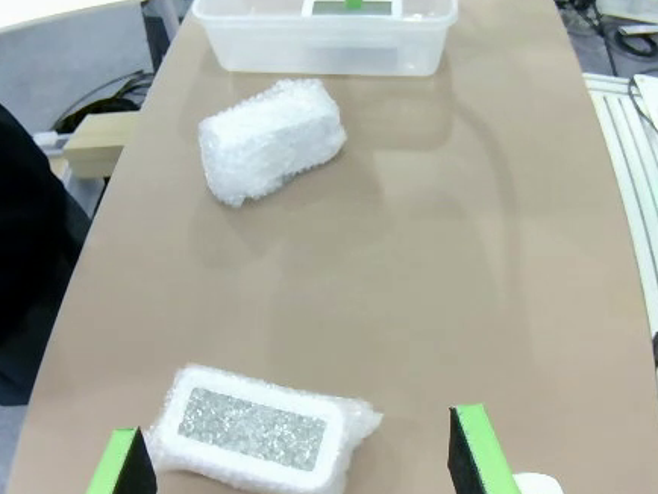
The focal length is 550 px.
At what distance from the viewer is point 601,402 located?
0.443m

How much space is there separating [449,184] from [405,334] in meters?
0.187

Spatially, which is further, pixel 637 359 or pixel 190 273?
pixel 190 273

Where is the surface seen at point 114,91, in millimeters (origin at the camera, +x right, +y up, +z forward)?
(-891, 664, 2142)

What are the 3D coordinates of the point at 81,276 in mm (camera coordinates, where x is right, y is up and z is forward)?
(-263, -30, 547)

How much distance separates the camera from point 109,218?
590 millimetres

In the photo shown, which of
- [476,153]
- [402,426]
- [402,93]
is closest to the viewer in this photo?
[402,426]

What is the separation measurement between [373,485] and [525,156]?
1.318 feet

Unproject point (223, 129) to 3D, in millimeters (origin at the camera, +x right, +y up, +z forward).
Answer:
(-104, 119, 540)

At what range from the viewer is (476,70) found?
700 millimetres

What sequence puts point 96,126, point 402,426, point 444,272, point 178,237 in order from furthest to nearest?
point 96,126 → point 178,237 → point 444,272 → point 402,426

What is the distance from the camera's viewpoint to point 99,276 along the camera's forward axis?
1.791 feet

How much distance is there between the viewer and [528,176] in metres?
0.593

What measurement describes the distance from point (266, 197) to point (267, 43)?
213 millimetres

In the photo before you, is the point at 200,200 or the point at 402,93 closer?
the point at 200,200

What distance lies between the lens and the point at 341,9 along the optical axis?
718mm

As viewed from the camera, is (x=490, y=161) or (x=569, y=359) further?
(x=490, y=161)

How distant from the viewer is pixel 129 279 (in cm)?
54.2

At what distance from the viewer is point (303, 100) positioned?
55.8 cm

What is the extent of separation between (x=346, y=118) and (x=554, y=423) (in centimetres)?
41.4

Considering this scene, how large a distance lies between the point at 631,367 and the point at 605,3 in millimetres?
2369

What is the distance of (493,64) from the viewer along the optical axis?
70.8cm

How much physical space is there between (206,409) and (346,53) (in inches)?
18.19
